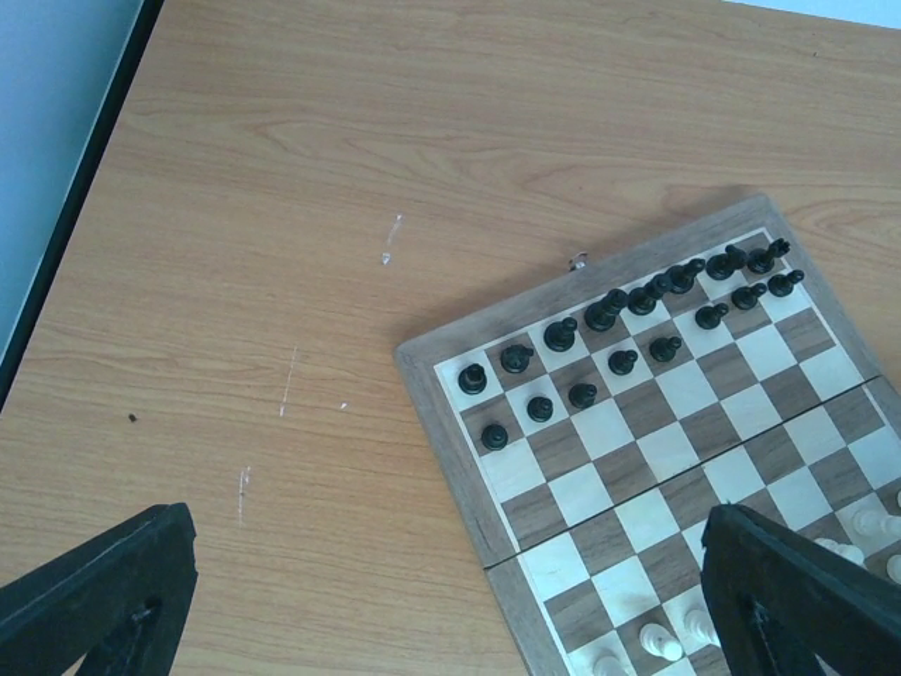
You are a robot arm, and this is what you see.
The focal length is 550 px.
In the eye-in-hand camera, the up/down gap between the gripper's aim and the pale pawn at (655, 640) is 20.6 centimetres down.
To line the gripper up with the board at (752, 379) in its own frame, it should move 19.5 centimetres to the right and 9.8 centimetres down.
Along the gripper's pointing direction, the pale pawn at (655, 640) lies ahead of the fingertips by 13.3 centimetres.
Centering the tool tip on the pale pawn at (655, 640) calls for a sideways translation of 11.5 centimetres to the right.
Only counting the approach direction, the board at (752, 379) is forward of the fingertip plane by 23.7 centimetres.
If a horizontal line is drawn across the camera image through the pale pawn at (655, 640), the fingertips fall above it.
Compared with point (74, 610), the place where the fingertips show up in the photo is higher.
